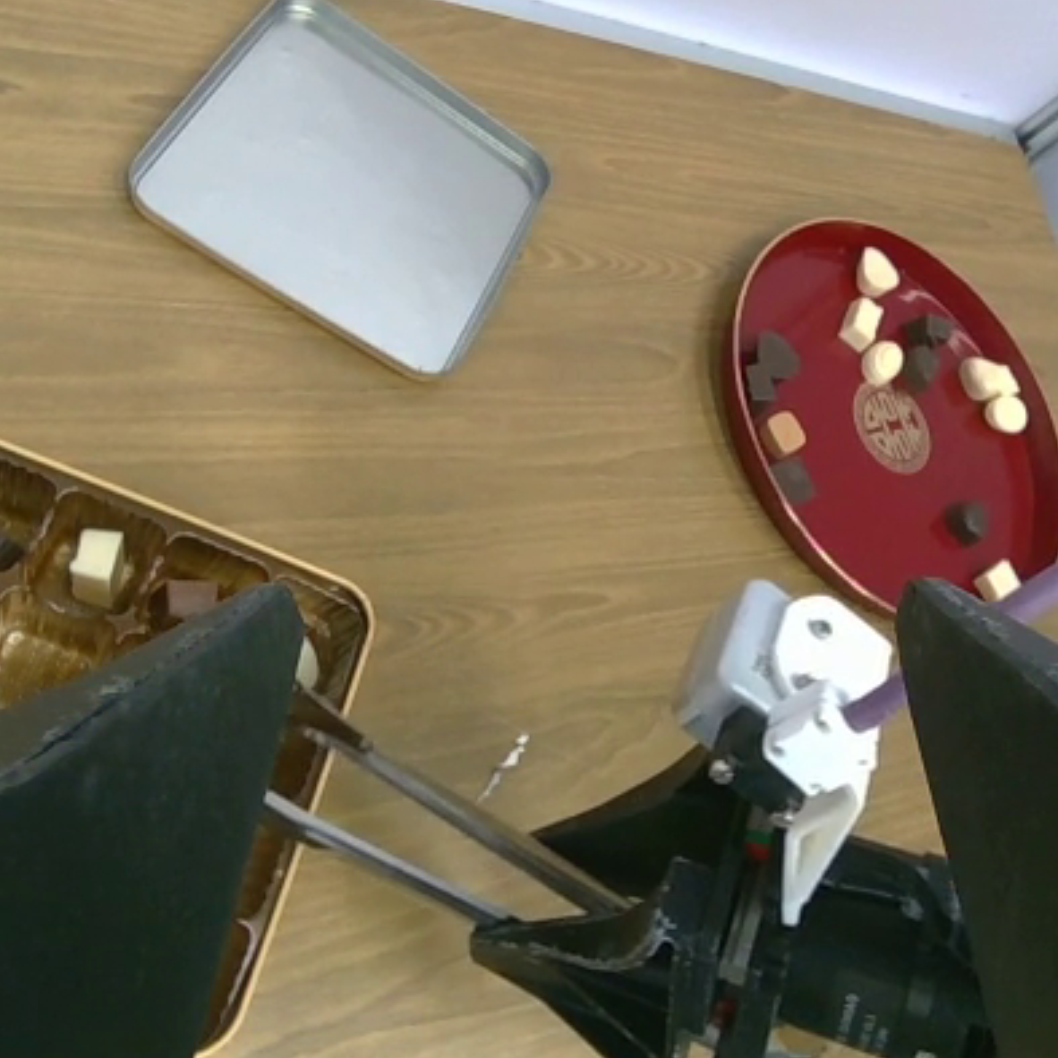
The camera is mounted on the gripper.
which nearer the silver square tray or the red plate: silver square tray
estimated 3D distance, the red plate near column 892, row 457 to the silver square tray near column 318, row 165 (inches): 16.2
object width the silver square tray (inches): 7.5
